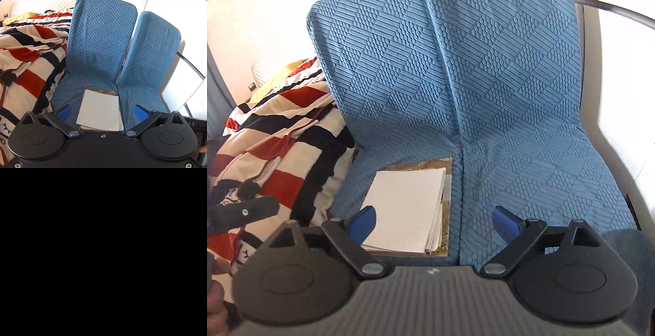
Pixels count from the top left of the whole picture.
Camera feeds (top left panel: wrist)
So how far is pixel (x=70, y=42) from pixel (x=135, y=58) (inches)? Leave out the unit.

16

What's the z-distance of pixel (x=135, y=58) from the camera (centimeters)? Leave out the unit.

54

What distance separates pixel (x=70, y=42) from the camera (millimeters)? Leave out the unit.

517

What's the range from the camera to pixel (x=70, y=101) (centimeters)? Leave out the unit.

47

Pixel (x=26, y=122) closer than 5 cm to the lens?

Nope.

